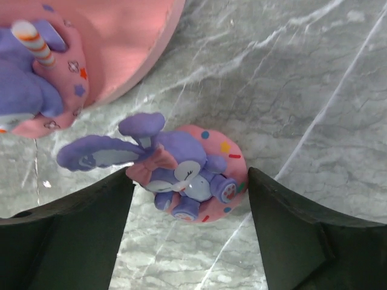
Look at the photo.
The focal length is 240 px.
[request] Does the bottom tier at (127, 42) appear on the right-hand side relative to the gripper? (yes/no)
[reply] no
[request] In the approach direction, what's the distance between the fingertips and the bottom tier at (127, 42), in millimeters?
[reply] 35
